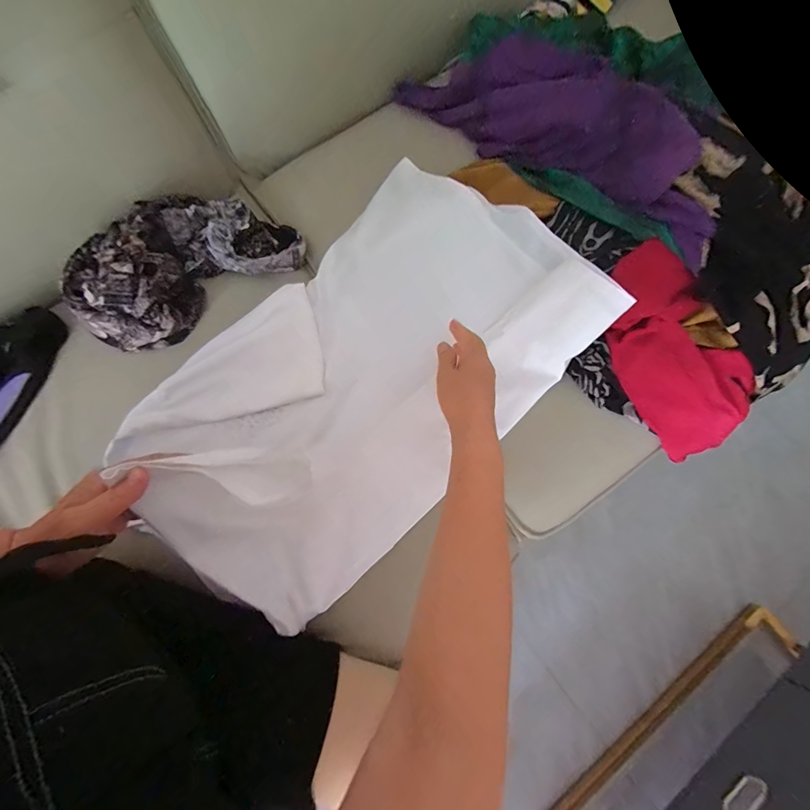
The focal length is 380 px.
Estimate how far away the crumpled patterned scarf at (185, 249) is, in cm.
51.4
